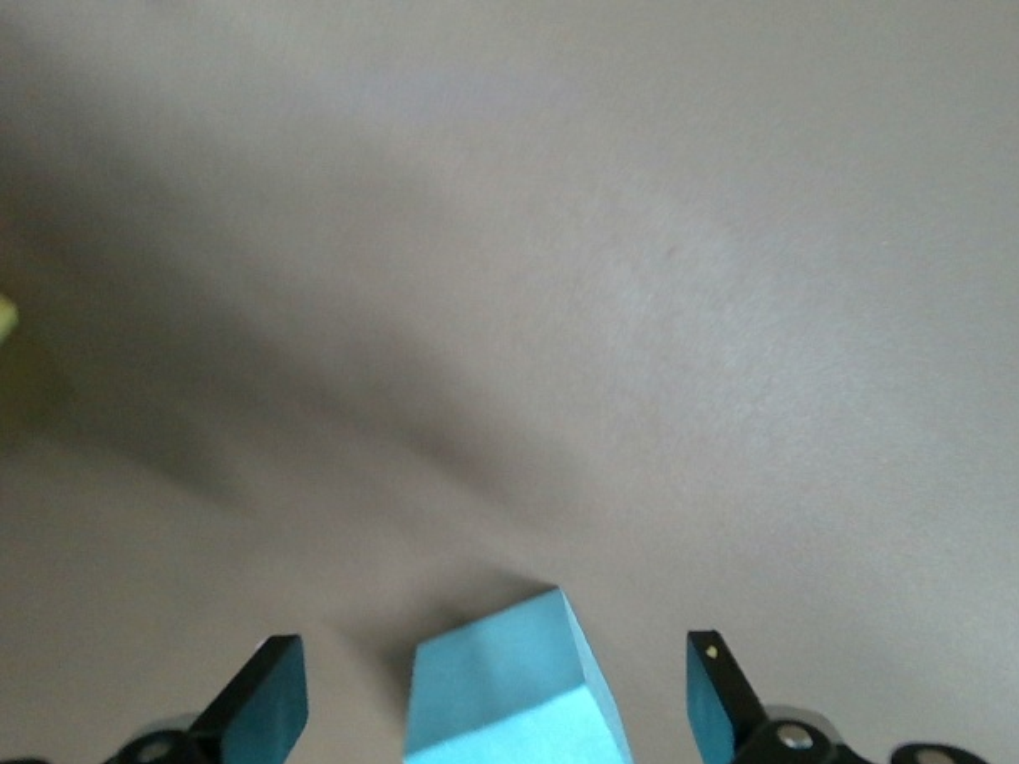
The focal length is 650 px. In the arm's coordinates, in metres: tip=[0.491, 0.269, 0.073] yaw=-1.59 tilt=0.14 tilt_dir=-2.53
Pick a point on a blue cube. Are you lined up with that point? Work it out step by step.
Blue cube: at (520, 719)
Spot straight below the gripper: (492, 522)
Error right in the image ≈ 0.006 m
Error up in the image ≈ -0.042 m
Image right, in the arm's axes = (cos(yaw), sin(yaw)) = (cos(-1.59), sin(-1.59)) = (-0.019, -1.000)
Image up, in the arm's axes = (-sin(yaw), cos(yaw)) = (1.000, -0.019)
Move = error right × image right + error up × image up = 0.006 × (-0.019, -1.000) + (-0.042) × (1.000, -0.019) = (-0.042, -0.005) m
Goal = tip + move = (0.491, 0.269) + (-0.042, -0.005) = (0.449, 0.264) m
Distance to move = √((-0.042)² + (-0.005)²) = 0.042 m
Lined up (within 0.02 m)? 0.042 ≥ 0.02, so no
